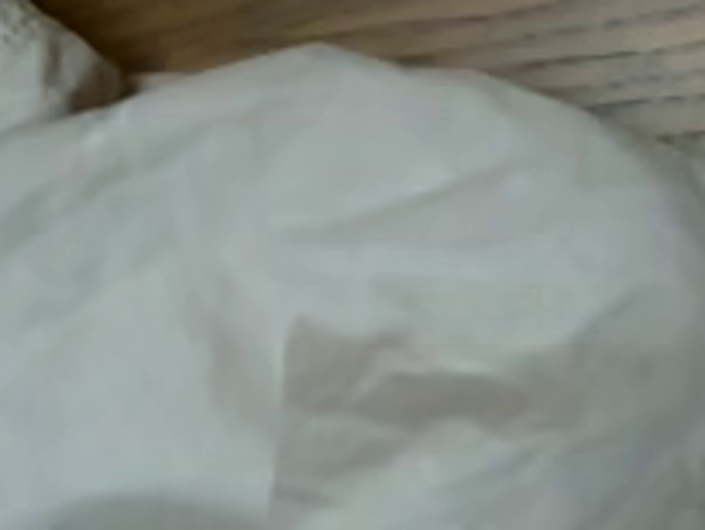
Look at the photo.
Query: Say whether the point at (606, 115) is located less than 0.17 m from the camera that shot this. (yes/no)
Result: No
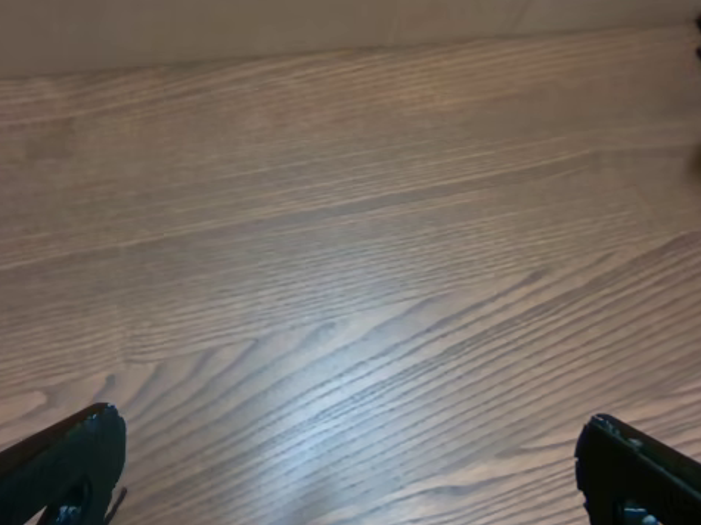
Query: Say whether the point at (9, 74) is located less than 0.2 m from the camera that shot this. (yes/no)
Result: No
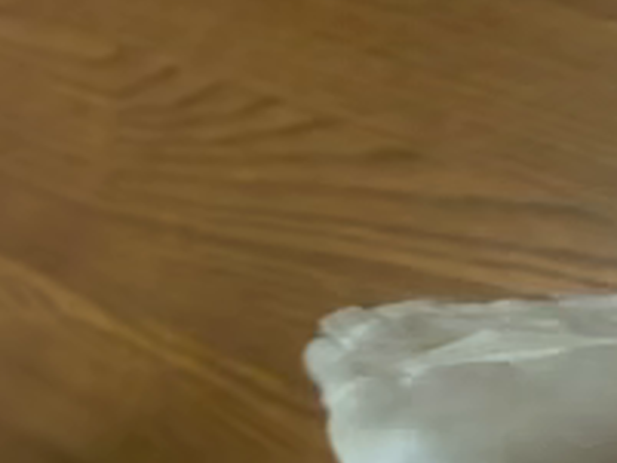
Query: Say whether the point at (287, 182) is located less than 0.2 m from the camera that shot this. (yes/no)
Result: No
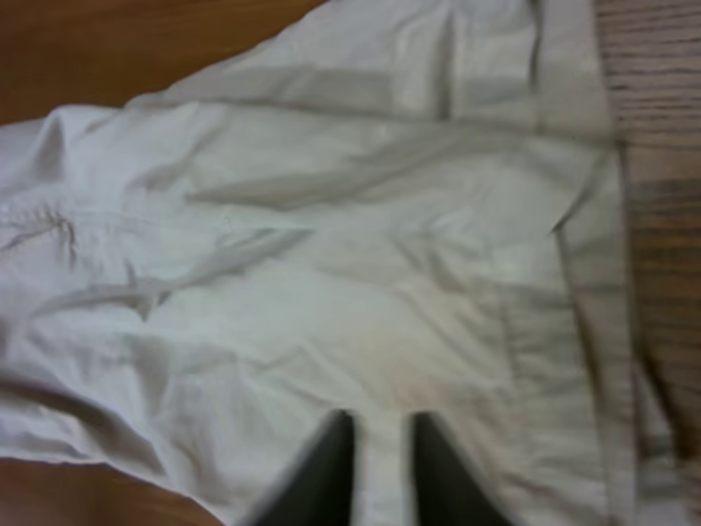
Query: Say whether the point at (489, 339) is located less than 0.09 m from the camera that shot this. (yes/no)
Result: No
